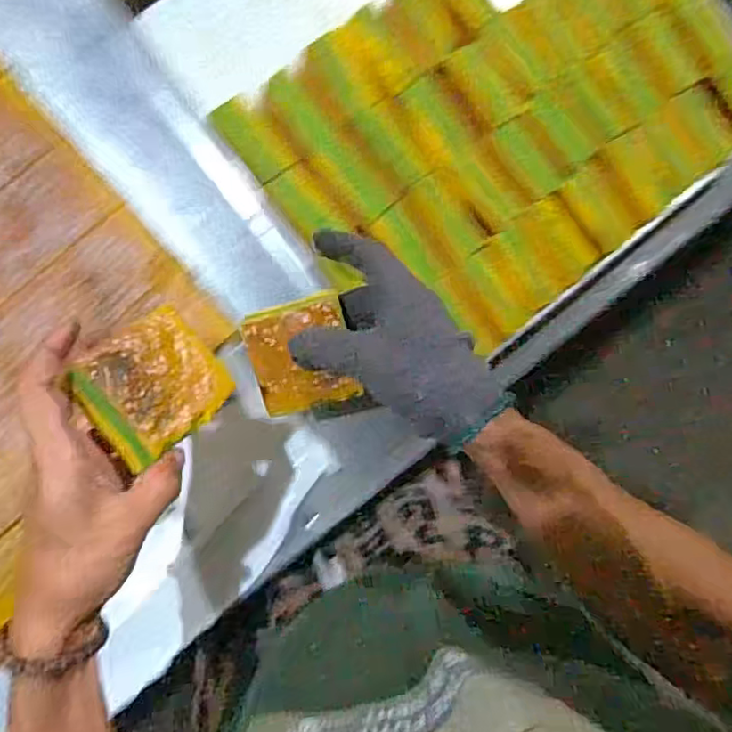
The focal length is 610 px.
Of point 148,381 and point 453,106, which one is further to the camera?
point 453,106

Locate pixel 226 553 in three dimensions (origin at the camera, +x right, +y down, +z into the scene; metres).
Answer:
(-0.123, 0.162, 0.531)

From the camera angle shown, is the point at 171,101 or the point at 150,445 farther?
the point at 171,101

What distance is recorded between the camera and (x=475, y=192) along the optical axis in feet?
1.68

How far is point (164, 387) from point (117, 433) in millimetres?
37

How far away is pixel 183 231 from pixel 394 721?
1.303ft

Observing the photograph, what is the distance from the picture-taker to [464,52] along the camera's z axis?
504 mm

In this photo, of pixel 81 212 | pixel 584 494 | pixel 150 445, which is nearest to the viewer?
pixel 150 445

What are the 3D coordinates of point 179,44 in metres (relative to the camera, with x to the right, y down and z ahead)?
(-0.170, -0.291, 0.523)

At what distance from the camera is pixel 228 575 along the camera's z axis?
1.742 feet

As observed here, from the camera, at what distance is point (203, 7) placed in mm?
526

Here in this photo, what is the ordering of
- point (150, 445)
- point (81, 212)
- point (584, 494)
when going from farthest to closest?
point (81, 212), point (584, 494), point (150, 445)

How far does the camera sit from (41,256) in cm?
46.9

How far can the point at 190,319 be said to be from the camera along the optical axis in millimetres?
512

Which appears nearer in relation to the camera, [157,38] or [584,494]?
[584,494]

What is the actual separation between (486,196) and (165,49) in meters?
0.32

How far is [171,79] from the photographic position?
1.723ft

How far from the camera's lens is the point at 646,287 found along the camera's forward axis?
0.47m

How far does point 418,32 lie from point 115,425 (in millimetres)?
400

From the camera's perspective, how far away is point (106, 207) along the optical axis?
1.626 ft

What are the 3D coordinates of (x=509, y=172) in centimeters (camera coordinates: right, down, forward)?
(11.7, -16.3, 51.4)

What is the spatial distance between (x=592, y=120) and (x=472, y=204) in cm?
13.2

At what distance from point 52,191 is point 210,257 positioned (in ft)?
0.47
